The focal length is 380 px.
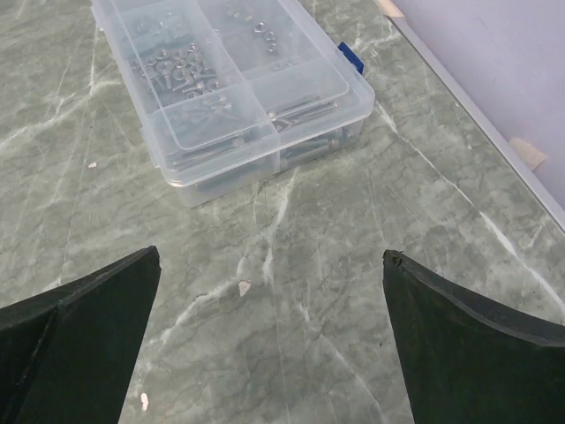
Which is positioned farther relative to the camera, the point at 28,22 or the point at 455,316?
the point at 28,22

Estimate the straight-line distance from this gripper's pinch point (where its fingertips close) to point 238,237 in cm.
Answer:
8.5

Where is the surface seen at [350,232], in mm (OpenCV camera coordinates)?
(41, 13, 235)

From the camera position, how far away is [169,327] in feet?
0.670

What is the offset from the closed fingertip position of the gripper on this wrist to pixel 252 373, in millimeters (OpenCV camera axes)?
(-10, 64, 45)

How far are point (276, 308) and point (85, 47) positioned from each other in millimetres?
267

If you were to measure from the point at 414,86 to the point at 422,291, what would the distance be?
23.7 centimetres

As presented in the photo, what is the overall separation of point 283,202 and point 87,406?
6.49 inches

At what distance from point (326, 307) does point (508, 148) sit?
0.585 ft

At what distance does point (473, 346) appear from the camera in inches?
3.08

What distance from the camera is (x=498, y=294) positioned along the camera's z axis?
0.217 meters

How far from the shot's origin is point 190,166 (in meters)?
0.206

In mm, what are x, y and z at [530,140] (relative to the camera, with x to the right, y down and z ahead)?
(186, -54, 285)

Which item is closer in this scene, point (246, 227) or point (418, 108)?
point (246, 227)

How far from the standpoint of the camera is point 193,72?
0.282m

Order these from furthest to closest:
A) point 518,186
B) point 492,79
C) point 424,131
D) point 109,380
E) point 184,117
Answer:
1. point 492,79
2. point 424,131
3. point 518,186
4. point 184,117
5. point 109,380

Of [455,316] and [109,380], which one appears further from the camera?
[109,380]

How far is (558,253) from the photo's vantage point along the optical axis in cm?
23.1

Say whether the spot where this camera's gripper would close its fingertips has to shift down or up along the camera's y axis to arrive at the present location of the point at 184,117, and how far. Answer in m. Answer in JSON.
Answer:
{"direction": "up", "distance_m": 0.073}

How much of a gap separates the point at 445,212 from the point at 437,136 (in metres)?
0.063

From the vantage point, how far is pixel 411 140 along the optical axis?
0.272m

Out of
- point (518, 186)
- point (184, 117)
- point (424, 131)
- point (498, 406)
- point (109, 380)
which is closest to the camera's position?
point (498, 406)

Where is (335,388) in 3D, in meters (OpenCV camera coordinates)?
(0.026, 0.088, 0.192)

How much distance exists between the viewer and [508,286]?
22.0 centimetres

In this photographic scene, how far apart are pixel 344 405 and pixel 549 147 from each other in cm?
23.0

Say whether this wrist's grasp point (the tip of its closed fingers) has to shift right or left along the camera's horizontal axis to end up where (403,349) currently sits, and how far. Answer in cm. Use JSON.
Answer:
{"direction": "right", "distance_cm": 4.5}

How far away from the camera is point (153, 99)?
24.0 cm
